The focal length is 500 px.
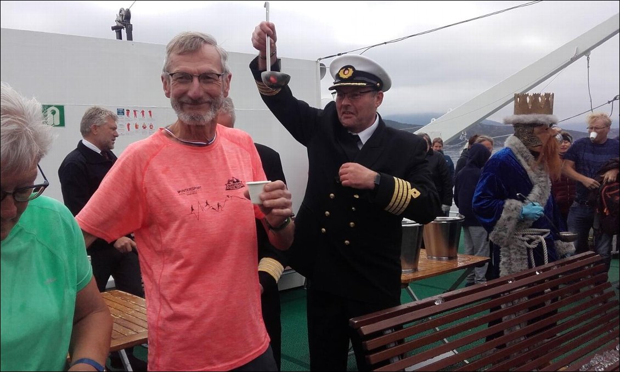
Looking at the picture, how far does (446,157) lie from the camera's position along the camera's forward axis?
28.5 feet

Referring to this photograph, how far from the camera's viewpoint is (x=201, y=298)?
140 cm

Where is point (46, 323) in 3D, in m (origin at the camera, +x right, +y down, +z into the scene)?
(-0.64, 0.33, 1.22)

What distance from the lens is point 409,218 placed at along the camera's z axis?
7.17 feet

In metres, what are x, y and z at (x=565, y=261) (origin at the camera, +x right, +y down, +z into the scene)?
(1.53, 0.45, 3.00)

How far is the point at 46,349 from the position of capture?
4.03 ft

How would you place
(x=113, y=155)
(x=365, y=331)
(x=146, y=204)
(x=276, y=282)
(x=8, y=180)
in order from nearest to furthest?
(x=8, y=180), (x=146, y=204), (x=365, y=331), (x=276, y=282), (x=113, y=155)

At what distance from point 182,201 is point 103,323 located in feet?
1.41

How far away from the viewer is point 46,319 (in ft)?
4.00

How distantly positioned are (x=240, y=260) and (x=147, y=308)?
0.30 meters

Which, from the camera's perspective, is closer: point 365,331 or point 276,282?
point 365,331

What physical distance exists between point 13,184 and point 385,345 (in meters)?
1.45

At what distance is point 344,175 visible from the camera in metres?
2.02

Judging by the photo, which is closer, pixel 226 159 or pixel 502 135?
pixel 226 159

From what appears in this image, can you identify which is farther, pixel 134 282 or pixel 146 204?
pixel 134 282

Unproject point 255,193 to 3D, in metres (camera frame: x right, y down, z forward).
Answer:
(-0.15, 0.02, 1.40)

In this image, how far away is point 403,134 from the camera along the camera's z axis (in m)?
2.33

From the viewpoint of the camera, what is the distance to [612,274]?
6.59 meters

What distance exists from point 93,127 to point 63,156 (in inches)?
27.7

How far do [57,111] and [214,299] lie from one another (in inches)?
123

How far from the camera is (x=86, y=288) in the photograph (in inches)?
55.9

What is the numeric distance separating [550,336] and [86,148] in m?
3.17

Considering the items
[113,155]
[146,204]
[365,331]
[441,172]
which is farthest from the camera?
[441,172]
